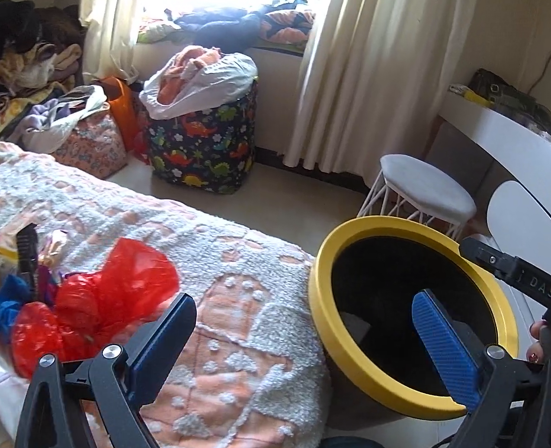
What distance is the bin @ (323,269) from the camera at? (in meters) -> About 0.254 meters.
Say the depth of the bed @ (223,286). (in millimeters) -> About 243 millimeters.
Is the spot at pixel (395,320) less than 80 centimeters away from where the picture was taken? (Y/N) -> Y.
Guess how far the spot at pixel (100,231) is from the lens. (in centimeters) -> About 25.0 centimeters.
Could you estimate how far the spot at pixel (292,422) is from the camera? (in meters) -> About 0.166 meters.
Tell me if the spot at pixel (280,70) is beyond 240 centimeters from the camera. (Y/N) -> N.
